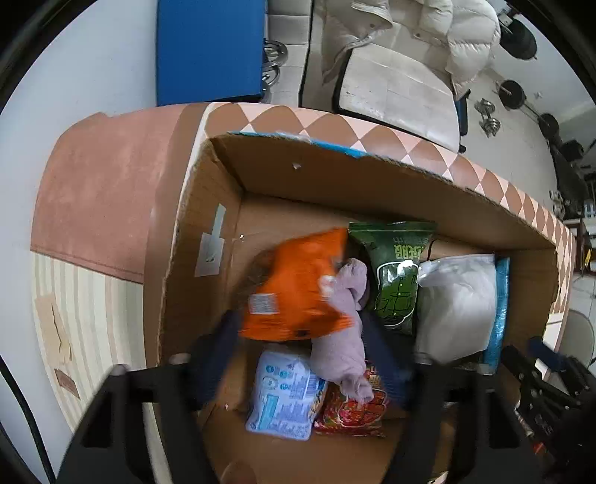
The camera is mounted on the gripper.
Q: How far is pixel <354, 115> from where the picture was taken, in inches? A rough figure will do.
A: Approximately 22 in.
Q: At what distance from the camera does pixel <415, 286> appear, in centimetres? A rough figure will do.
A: Approximately 18 cm.
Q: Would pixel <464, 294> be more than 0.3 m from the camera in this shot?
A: No.
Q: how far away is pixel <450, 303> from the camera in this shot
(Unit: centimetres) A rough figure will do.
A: Approximately 17 cm.
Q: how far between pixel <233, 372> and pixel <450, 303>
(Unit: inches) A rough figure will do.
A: Approximately 9 in.
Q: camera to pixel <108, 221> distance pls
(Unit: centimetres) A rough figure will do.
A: Approximately 21 cm.
